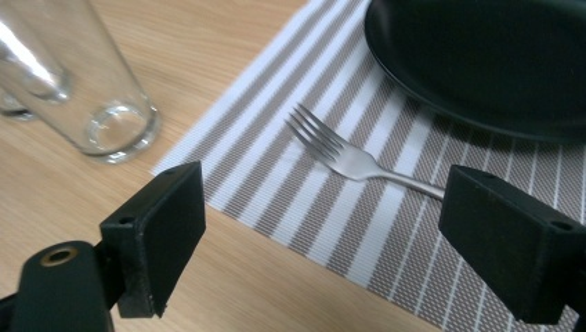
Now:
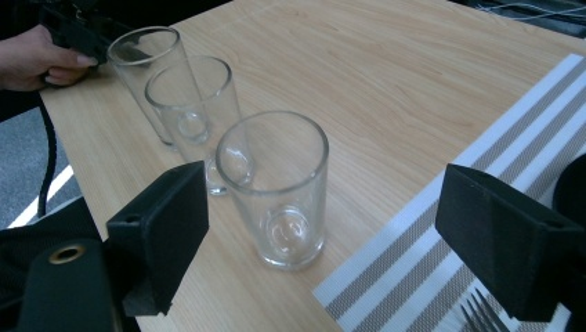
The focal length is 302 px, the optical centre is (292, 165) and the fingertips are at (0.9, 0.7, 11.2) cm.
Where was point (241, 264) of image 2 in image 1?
[66, 174]
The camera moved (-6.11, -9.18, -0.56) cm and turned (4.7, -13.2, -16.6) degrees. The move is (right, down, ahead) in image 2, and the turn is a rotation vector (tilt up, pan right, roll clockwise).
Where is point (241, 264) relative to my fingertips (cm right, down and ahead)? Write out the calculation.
Match in image 1: (66, 174)
Lens distortion: small
With the camera's turn undone = (66, 174) rotated by (-4.7, 13.2, 16.6) degrees = (162, 148)
Parallax in y = 148 - 264 = -116 px
Pixels from centre = 148 - 165 = -17 px
Depth = (focal length * move down - pixels from centre * move ahead) / parallax = (302 * (-9.18) - (-17) * (-0.56)) / (-116) = (-2772.36 - 9.52) / (-116) = -2781.88 / (-116) = 24.0 cm
Right of the camera = (x - centre x) * depth / focal length = (241 - 292) * 24.0 / 302 = -4.1 cm
Down from the camera = (y - centre y) * depth / focal length = (264 - 165) * 24.0 / 302 = 7.9 cm
Offset = (right, down, depth) - fingertips = (-4.1, 7.9, 24.0) - (0.9, 0.7, 11.2) = (-5.0, 7.2, 12.8) cm
Between the fingers? no
